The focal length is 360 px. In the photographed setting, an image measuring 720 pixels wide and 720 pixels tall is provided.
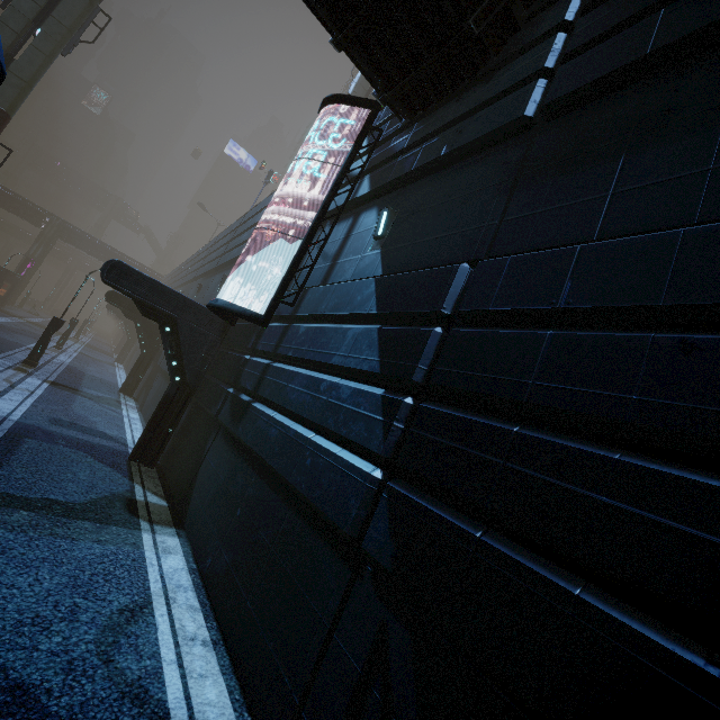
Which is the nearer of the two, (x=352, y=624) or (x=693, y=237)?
(x=693, y=237)

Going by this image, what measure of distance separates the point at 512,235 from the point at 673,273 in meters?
2.01

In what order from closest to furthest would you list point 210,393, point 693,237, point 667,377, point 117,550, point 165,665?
point 667,377, point 693,237, point 165,665, point 117,550, point 210,393

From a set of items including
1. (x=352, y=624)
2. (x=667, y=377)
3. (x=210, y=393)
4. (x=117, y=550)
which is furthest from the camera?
(x=210, y=393)

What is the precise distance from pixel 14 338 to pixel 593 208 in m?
30.2

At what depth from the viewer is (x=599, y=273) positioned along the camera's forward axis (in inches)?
125

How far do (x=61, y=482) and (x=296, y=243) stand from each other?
830 centimetres

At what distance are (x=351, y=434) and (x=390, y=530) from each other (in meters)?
1.38

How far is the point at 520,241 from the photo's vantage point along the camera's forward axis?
170 inches

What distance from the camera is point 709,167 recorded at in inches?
122

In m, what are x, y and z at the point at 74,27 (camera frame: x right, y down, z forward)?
(-14.51, -16.91, 18.31)

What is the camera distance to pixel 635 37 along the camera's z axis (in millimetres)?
4156

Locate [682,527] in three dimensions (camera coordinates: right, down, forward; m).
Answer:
(1.87, 0.97, 2.09)

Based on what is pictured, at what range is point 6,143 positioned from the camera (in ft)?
245

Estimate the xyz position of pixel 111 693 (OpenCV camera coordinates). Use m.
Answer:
(-2.52, 3.39, 3.66)

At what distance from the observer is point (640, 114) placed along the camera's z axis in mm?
3883

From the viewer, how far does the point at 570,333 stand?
10.2ft

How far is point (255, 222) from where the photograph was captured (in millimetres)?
16781

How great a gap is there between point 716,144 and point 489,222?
7.24 feet

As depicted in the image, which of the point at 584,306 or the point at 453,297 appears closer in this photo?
the point at 584,306

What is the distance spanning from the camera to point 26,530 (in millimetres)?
5484

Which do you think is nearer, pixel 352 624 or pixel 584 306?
pixel 584 306

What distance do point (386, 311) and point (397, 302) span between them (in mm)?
224
